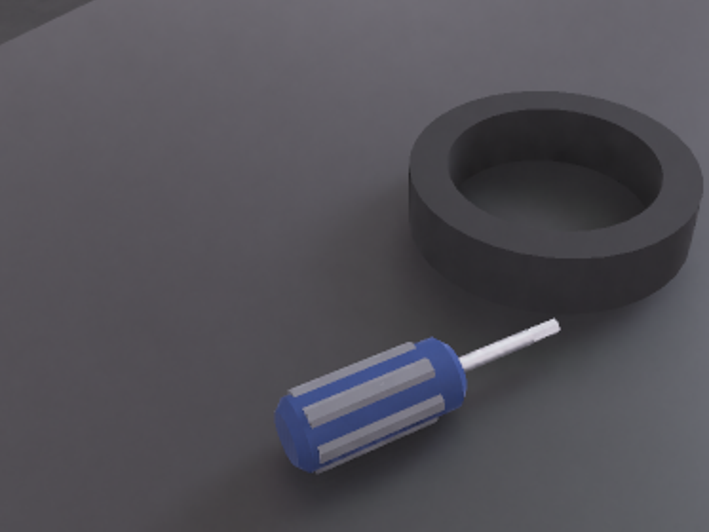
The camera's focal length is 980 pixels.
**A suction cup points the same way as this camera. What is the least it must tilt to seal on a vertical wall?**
around 41 deg

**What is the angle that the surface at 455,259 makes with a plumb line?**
around 0 deg

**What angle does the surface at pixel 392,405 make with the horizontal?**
around 52 deg

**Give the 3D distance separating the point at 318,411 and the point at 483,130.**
around 15 cm

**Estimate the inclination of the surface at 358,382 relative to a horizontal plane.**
around 7 deg

